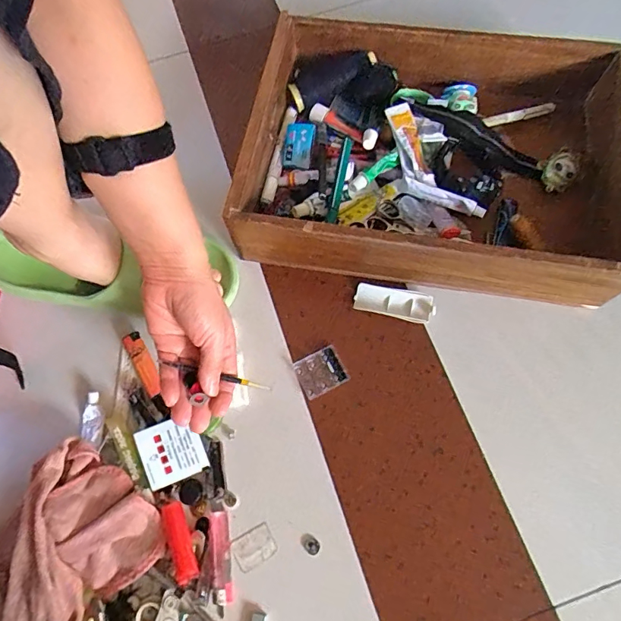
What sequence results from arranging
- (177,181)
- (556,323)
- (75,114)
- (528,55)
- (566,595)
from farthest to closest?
1. (528,55)
2. (556,323)
3. (566,595)
4. (177,181)
5. (75,114)

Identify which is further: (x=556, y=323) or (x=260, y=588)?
(x=556, y=323)

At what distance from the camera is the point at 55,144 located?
0.311 meters

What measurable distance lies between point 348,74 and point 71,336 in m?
0.465

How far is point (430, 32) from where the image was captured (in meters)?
0.545

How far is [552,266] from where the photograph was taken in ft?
1.426

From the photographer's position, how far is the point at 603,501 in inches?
17.16

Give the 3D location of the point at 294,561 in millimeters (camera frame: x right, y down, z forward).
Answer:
(-15, 238, 428)

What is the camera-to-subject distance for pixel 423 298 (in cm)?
51.0

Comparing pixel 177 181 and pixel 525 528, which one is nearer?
pixel 177 181

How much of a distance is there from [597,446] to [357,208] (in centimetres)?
35.1

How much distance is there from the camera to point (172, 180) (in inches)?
13.85

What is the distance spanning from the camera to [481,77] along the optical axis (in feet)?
1.907

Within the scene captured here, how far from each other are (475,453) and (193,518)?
0.286 metres

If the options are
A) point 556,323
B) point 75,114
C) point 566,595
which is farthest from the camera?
point 556,323

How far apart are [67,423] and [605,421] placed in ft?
1.850

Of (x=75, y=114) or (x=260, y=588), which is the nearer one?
(x=75, y=114)

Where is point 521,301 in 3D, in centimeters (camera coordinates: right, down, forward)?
(23.7, -1.1, 50.6)

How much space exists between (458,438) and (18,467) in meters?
0.464

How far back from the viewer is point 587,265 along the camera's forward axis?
42.5 centimetres

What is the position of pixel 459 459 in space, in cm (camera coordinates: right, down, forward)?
(14.9, 14.9, 45.1)

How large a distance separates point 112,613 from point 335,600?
210mm

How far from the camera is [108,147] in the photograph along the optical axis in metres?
0.317
